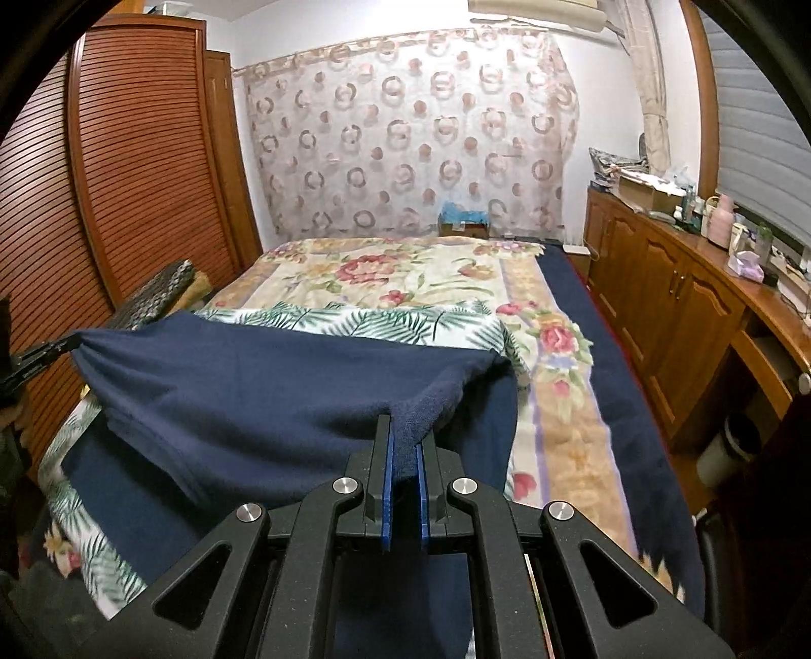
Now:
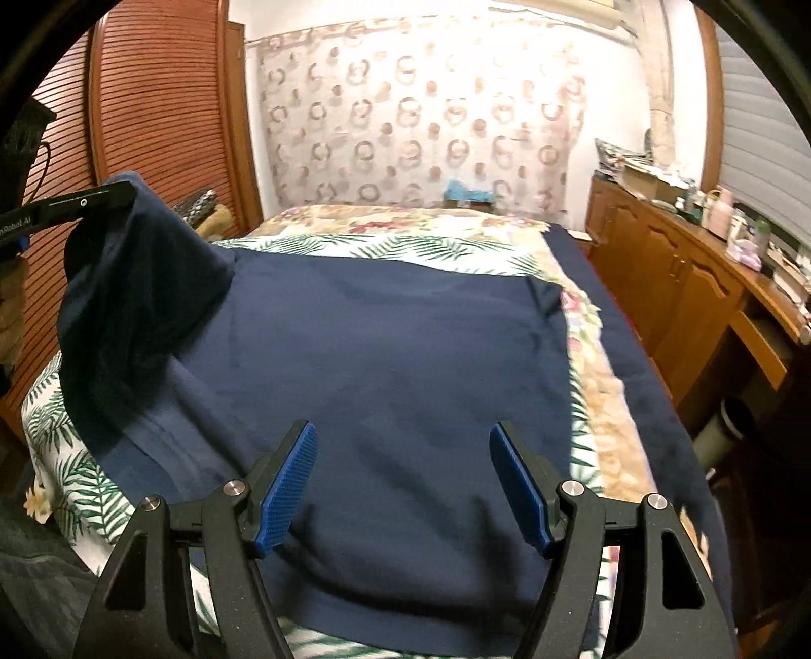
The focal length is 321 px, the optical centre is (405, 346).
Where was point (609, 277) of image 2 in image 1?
[610, 292]
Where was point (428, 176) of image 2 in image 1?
[422, 200]
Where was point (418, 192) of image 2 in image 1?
[414, 216]
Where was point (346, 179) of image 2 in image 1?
[341, 207]
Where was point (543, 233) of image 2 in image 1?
[537, 258]
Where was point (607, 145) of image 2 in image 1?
[601, 154]
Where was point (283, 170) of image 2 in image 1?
[278, 200]
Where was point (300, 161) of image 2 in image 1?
[294, 191]
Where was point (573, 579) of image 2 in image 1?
on the gripper
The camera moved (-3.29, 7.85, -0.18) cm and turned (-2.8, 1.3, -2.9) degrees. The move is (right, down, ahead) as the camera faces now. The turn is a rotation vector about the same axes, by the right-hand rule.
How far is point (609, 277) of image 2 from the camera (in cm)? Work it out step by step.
Match in image 1: (610, 292)
Lens distortion: too large to triangulate
Estimated depth ≈ 160.6 cm
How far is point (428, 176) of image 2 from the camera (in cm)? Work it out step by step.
Match in image 1: (422, 200)
Lens distortion: too large to triangulate
Estimated depth ≈ 195.4 cm
